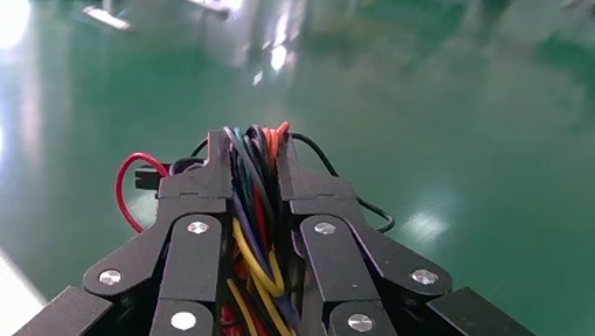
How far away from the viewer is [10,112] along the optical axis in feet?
7.695

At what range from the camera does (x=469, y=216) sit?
2.344 meters

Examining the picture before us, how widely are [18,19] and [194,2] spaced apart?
45.04 inches

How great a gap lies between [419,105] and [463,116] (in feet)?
0.696

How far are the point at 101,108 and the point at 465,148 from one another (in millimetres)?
1616

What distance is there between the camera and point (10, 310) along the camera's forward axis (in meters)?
0.788

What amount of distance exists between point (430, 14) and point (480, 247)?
2647 millimetres

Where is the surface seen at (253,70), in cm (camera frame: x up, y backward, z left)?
(50.9, -308.2, 23.5)

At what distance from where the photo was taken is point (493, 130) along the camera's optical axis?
2.984 m

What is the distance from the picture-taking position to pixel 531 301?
6.550ft

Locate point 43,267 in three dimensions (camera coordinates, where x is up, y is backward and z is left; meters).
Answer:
(-0.289, -1.652, 0.736)

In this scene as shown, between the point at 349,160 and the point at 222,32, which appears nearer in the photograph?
the point at 349,160

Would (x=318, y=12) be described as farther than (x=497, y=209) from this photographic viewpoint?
Yes

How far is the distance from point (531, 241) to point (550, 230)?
12.6 cm

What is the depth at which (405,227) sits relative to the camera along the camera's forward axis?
220.3 centimetres

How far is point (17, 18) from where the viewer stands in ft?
10.636

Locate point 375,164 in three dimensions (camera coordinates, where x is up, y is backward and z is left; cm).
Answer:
(1.7, -253.7, -31.0)

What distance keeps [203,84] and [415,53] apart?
1464mm

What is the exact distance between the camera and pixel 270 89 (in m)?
2.937

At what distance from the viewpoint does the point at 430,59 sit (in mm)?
3673
